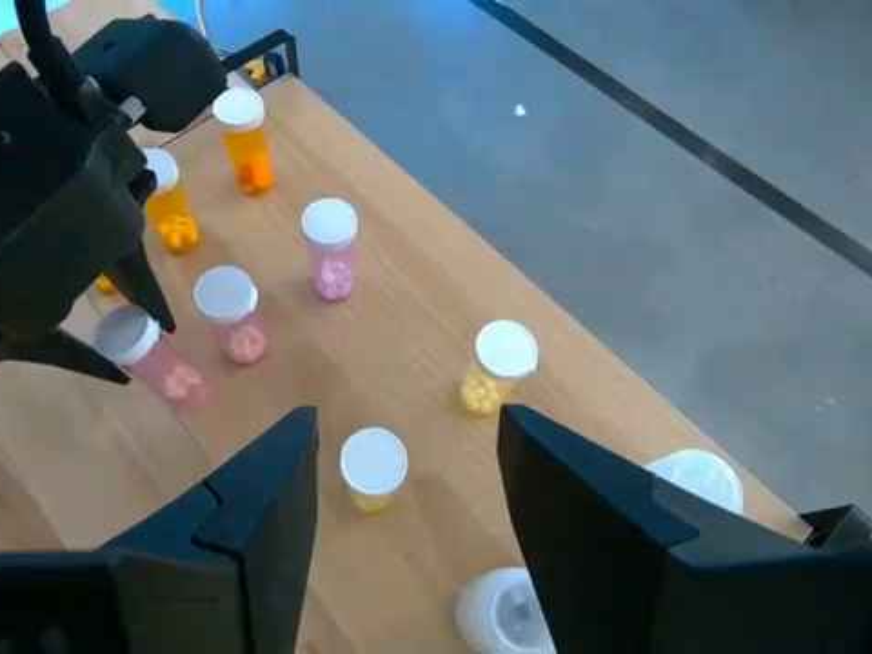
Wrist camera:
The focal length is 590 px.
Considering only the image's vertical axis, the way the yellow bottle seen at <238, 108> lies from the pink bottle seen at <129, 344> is up.
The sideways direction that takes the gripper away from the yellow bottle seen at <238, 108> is right.
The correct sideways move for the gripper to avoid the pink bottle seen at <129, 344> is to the right.
